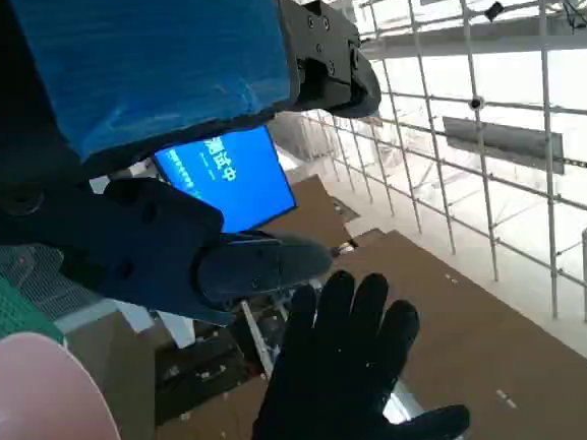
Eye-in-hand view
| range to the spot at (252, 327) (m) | 3.51 |
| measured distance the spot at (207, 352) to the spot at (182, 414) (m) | 0.56 |
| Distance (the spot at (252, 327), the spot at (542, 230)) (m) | 2.58 |
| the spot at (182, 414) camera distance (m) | 2.85 |
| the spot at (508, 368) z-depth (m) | 2.53 |
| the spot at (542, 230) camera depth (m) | 3.25 |
